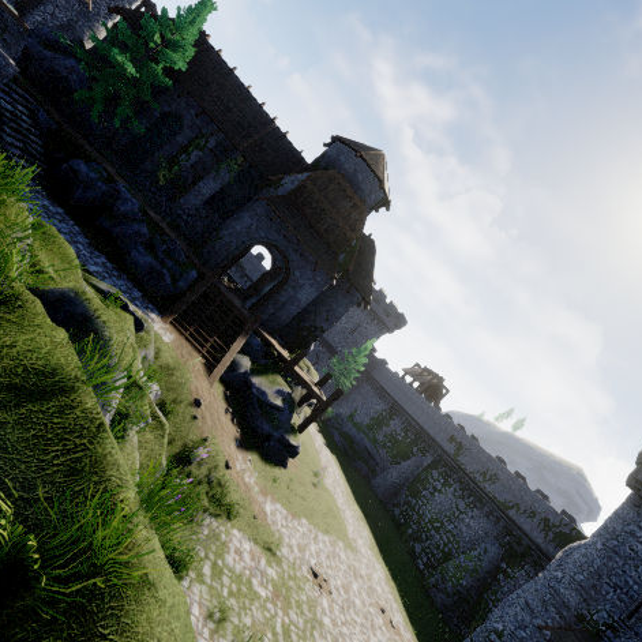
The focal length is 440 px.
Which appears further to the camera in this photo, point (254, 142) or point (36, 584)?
point (254, 142)

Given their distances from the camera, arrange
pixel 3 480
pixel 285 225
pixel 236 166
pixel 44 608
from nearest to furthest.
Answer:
1. pixel 44 608
2. pixel 3 480
3. pixel 285 225
4. pixel 236 166

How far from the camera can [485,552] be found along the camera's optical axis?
102 feet

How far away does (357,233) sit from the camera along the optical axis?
25.1m

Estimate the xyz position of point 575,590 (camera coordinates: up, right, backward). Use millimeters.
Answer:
(-13835, 13212, -22768)

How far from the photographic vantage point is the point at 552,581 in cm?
2356

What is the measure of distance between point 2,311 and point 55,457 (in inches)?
74.7

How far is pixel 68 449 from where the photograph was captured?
440cm

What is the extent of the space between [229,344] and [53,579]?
1654cm

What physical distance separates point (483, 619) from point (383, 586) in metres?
10.8

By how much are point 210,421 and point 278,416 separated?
584 centimetres

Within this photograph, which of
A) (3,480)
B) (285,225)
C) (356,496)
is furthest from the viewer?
(356,496)

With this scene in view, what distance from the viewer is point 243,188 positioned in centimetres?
2641

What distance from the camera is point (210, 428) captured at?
54.4ft

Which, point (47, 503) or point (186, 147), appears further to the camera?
point (186, 147)

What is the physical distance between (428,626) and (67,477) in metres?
27.6

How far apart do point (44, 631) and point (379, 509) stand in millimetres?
38358

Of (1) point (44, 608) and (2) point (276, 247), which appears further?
(2) point (276, 247)

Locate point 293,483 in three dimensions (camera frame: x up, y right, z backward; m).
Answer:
(-8.21, -1.32, -23.06)

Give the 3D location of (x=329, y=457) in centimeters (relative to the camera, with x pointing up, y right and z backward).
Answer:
(-1103, 78, -3662)

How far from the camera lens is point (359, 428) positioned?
4825cm

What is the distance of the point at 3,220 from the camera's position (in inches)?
277

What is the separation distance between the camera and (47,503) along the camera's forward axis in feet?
13.2
